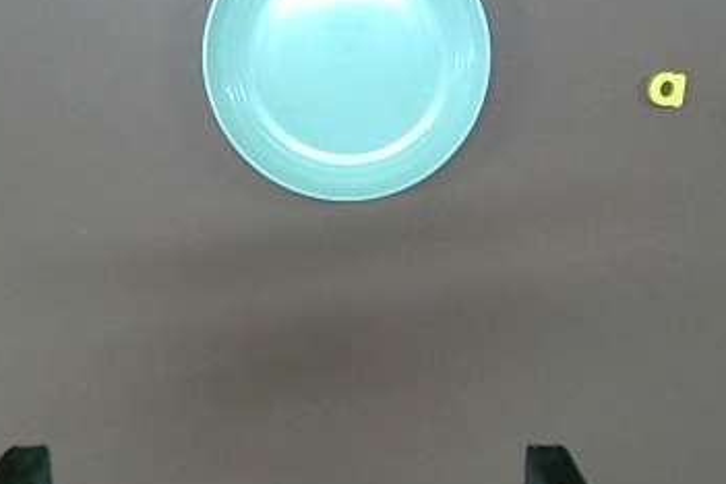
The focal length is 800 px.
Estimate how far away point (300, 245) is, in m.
0.59
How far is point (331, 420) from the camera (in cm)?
61.1
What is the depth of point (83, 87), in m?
0.57
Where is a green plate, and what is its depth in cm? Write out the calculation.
Location: (346, 46)
Edge pixels: (203, 55), (489, 55)
Size in pixels = 489 - 203 = 286 px
True size: about 19.7 cm
Distance = focal length * true size / size in pixels = 800 * 19.7 / 286 = 55.1 cm
